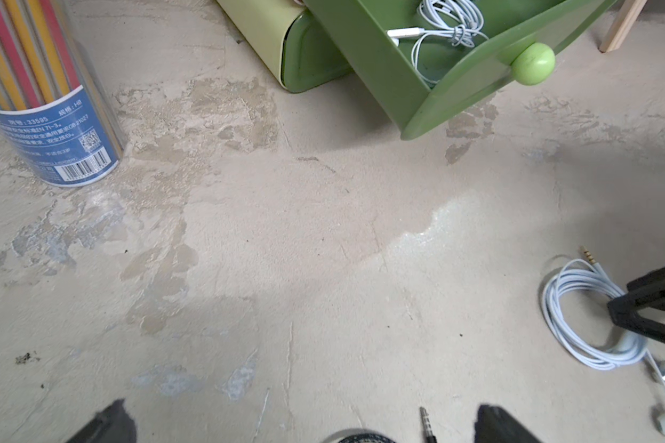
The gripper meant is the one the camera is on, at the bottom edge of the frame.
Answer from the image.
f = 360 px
Do I correct left or right to get aligned with the white coil located at (582, 309)? Answer: right
What is the projected distance from the fingertips to the white coil located at (582, 309) along the approach direction (inches)? Digits only. Answer: 5.5
